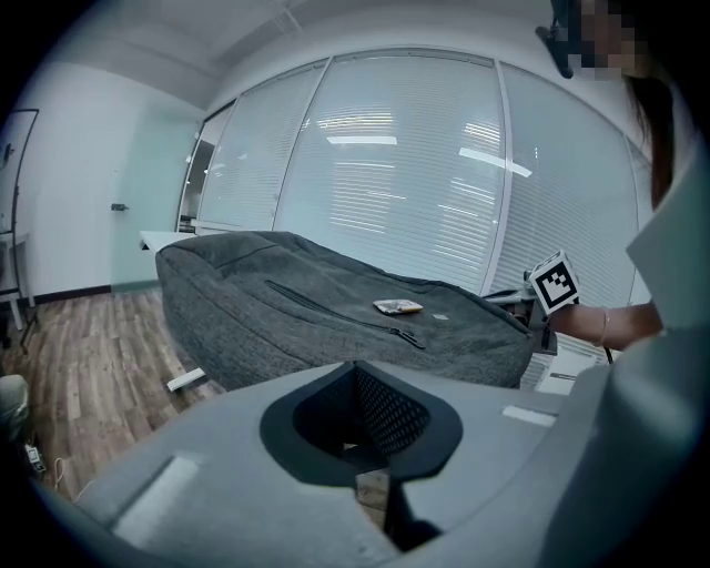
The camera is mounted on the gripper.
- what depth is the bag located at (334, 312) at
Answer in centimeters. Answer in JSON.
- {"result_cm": 18.4}
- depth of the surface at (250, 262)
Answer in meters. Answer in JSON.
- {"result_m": 0.179}
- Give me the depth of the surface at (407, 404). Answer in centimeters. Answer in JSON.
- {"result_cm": 6.2}
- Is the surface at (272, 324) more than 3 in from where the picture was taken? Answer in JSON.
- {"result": true}
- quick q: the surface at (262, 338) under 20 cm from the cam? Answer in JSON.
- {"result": true}
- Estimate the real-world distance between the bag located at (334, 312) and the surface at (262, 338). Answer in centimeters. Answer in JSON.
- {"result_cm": 9.2}
